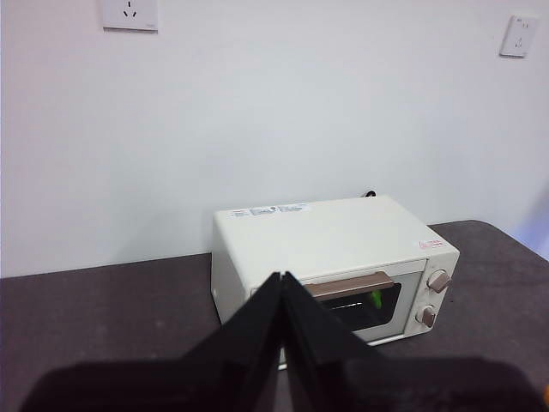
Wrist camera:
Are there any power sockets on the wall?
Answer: Yes
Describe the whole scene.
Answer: A white toaster oven with two knobs and a brown handle sits on a dark surface against a plain white wall. Something green can be seen through its front, and there are electrical sockets on the wall above. The dark, blurred gripper fills the bottom of the view.
What distance is there between the oven at 334,237 and the point at 376,298? Use mm.
Answer: 118
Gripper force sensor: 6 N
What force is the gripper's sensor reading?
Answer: 6 N
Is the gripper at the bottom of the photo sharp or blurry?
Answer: Blurry
